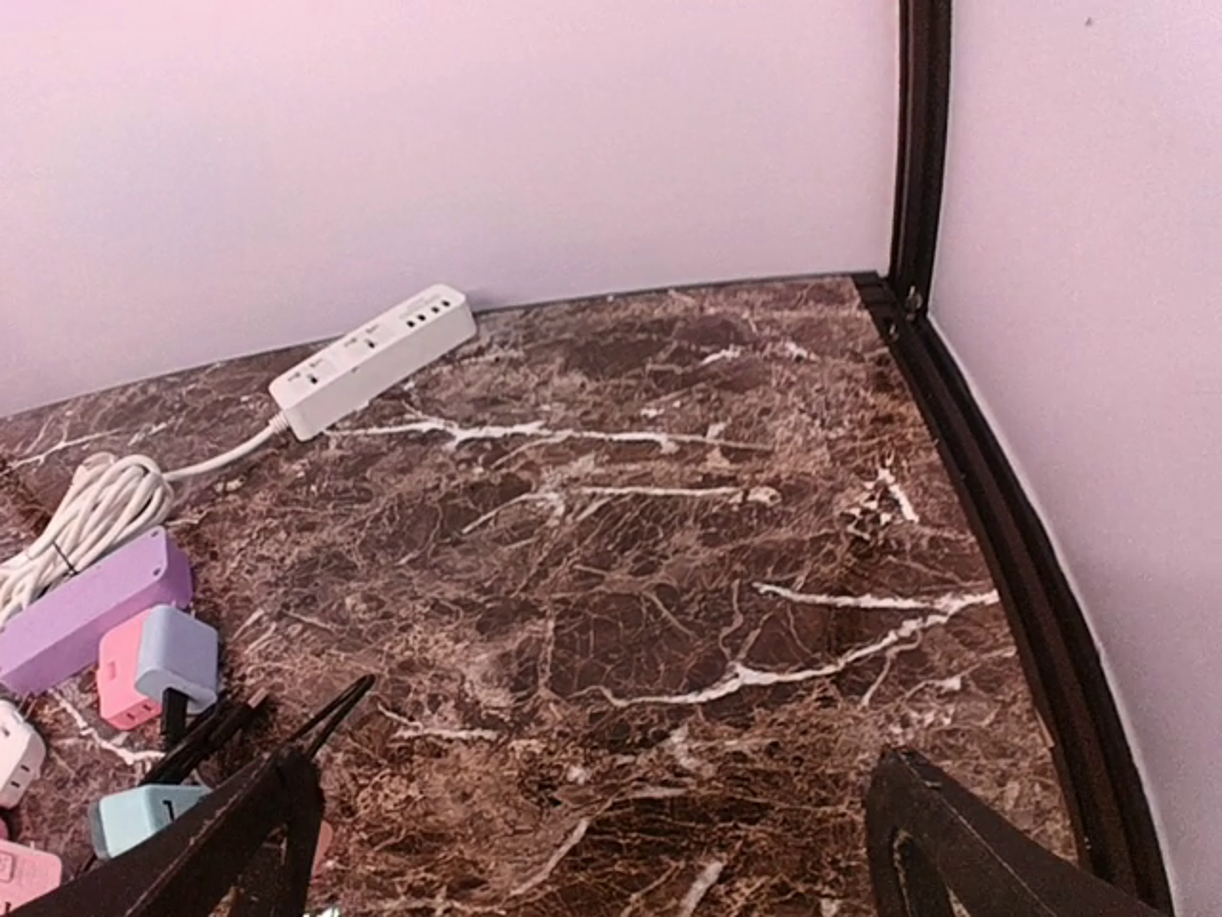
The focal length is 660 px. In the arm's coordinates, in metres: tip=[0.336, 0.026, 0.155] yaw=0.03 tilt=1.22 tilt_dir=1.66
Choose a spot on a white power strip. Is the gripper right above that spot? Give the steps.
White power strip: pixel (426, 325)
Going straight down, the gripper lands at: (668, 892)
Gap right in the image ≈ -0.146 m
Gap up in the image ≈ 0.359 m
Image right, in the arm's axes = (cos(yaw), sin(yaw)) = (cos(0.03), sin(0.03)) = (1.000, 0.030)
Image up, in the arm's axes = (-sin(yaw), cos(yaw)) = (-0.030, 1.000)
Move = gap right × image right + gap up × image up = -0.146 × (1.000, 0.030) + 0.359 × (-0.030, 1.000) = (-0.157, 0.355) m
Target = tip + move = (0.336, 0.026) + (-0.157, 0.355) = (0.179, 0.381) m
Length of the move = √((-0.157)² + 0.355²) = 0.388 m
Lined up (within 0.02 m)? 0.388 ≥ 0.02, so no
